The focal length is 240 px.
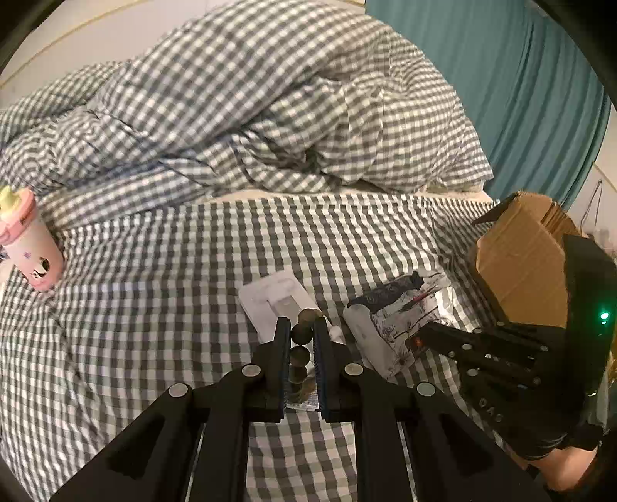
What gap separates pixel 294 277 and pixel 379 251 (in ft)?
0.430

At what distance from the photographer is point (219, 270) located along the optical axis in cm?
26.1

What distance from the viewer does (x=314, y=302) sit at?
0.798 ft

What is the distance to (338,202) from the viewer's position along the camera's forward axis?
0.362 meters

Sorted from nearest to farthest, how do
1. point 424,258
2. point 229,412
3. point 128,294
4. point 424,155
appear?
point 229,412 → point 128,294 → point 424,258 → point 424,155

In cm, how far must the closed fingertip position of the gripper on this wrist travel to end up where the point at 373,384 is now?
6.4

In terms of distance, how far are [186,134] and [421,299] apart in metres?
0.348

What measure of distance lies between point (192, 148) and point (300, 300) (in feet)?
0.850

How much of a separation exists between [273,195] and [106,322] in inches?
11.71

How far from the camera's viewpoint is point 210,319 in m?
0.222

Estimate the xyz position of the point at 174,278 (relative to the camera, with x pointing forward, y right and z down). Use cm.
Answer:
(24.3, -14.1, 1.5)

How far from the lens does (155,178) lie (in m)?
0.285

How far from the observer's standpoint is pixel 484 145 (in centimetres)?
146.6

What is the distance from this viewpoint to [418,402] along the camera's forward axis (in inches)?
2.36

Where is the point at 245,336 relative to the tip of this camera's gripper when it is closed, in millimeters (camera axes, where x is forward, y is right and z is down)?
(86, -51, 34)

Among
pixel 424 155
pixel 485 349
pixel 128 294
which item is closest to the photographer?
pixel 485 349

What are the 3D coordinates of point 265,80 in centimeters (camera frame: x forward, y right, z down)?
(23.4, -4.4, -23.3)

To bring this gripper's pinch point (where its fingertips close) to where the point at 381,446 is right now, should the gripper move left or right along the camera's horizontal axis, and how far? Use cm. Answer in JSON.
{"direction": "right", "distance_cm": 2.1}

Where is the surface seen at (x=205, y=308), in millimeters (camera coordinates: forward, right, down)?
(229, -96, 45)

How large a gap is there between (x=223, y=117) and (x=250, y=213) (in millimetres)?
143

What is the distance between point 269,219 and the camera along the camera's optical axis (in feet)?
1.049

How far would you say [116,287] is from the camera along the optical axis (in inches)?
8.70

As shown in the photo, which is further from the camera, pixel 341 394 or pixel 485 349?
pixel 485 349

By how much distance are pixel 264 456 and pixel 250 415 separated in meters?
0.133

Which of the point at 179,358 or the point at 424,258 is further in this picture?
the point at 424,258

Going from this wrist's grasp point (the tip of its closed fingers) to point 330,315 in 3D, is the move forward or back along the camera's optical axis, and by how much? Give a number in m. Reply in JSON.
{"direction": "forward", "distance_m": 0.113}

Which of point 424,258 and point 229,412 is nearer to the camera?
point 229,412
